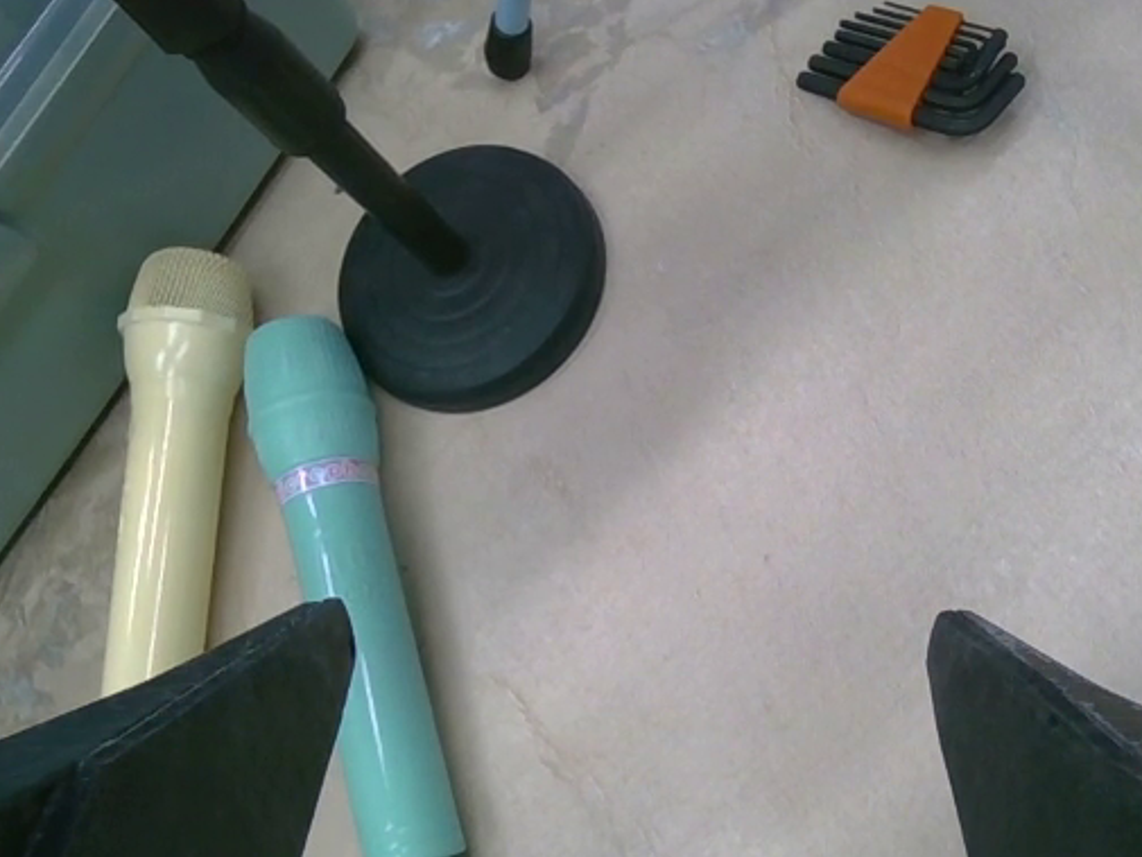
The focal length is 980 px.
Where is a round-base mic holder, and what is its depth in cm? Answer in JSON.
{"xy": [471, 333], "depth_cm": 36.5}
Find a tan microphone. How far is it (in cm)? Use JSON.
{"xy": [191, 310], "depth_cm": 36.8}
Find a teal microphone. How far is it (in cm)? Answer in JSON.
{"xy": [310, 408], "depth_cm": 34.8}
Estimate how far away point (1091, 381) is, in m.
0.320
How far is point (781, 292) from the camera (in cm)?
35.6
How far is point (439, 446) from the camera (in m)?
0.375
